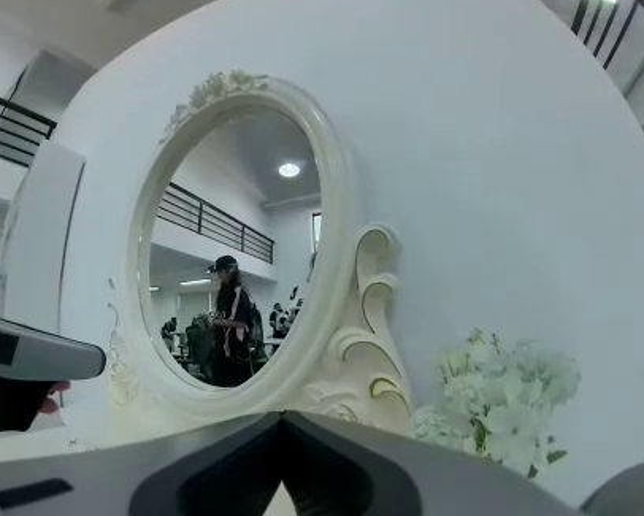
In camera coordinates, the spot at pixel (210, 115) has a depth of 47.0cm.
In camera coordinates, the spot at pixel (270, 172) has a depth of 40.8cm.
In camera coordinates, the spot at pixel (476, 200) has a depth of 30.4cm.
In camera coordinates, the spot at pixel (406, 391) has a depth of 24.3cm.
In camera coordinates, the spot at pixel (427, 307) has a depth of 28.5cm.
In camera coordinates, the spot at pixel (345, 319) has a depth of 28.3cm.
